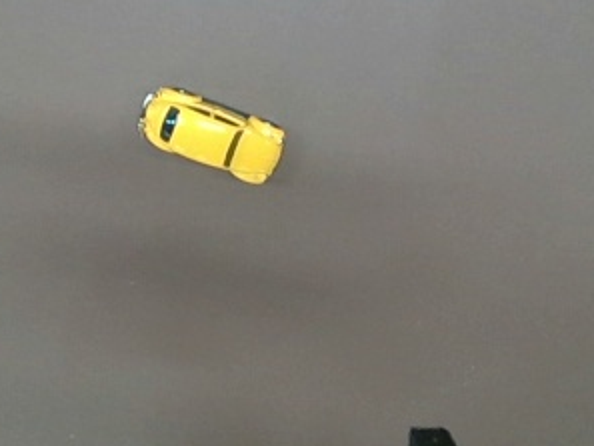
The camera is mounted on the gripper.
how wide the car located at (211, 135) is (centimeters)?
I'd put it at 4.6 centimeters.
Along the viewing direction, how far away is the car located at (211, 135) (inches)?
22.2 inches or so.
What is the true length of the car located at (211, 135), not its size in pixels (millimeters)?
Maybe 106 millimeters.
